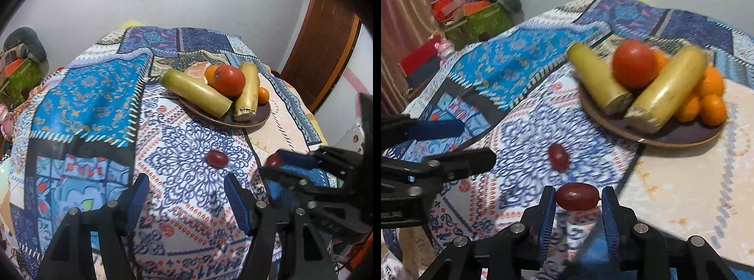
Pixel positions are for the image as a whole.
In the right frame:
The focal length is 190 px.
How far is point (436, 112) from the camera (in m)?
0.272
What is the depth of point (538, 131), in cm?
20.9
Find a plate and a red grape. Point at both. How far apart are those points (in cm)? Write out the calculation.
Plate: at (674, 140), depth ≈ 16.1 cm
Red grape: at (576, 196), depth ≈ 11.5 cm
Gap across the image ≈ 9.9 cm
Depth gap = 16.1 - 11.5 = 4.6 cm
Distance = √(gap across the image² + depth gap²) = √(9.9² + 4.6²) = 10.9 cm
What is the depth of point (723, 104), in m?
0.155
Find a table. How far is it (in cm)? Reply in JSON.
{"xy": [690, 189], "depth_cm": 14.7}
